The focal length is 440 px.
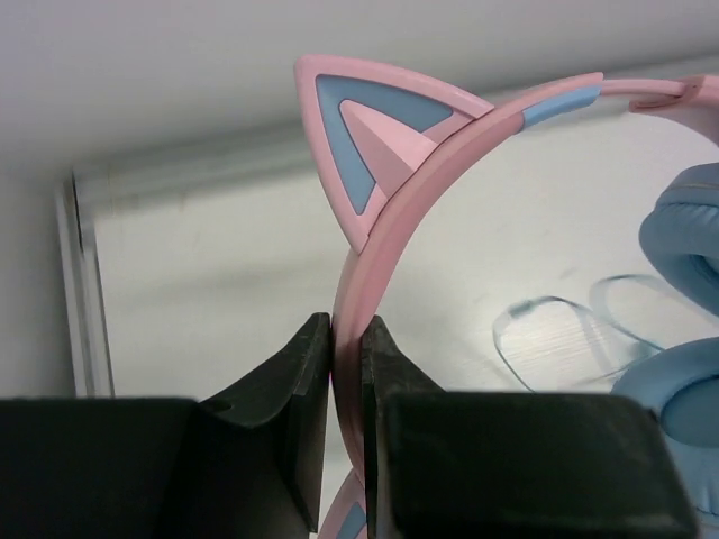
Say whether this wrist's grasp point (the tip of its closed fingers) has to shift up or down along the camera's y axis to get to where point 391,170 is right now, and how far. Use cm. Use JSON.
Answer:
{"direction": "up", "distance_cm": 4.6}

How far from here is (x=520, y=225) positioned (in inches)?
18.50

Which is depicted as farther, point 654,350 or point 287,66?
point 654,350

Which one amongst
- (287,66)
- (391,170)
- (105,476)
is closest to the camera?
(105,476)

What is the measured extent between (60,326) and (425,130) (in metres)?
0.52

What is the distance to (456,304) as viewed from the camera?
17.68 inches

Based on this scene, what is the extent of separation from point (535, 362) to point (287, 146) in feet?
1.16

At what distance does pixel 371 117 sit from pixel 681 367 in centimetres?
15.1

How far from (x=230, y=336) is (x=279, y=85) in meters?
0.25

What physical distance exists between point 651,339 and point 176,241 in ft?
1.64

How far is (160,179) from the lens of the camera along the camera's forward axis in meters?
0.48

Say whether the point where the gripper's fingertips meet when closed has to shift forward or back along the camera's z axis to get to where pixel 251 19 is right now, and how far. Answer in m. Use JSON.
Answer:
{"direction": "forward", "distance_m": 0.200}

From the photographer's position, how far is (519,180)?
0.48 m

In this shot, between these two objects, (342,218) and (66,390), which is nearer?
(342,218)

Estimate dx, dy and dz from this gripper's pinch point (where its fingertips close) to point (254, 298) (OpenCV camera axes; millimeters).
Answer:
(-103, 6, 292)

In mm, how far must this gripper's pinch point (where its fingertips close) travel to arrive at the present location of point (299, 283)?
303

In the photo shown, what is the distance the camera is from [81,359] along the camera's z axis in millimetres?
433

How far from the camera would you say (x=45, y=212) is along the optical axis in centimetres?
49.6

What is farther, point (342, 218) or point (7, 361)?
point (7, 361)

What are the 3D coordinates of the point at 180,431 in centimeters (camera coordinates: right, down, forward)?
(-1.6, 1.4, 3.9)

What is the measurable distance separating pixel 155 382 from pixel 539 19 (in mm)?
515

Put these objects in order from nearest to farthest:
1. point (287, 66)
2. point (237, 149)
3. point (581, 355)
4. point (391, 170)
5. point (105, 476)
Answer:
point (105, 476), point (391, 170), point (287, 66), point (581, 355), point (237, 149)

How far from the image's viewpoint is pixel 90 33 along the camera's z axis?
1.075 feet

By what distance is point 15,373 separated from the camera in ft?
1.42

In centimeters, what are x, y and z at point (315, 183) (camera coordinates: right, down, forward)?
(-5.1, -9.8, 47.0)

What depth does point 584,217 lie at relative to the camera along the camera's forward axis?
47.5 centimetres

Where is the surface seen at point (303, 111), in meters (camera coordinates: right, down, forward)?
(-0.016, -0.045, 0.119)
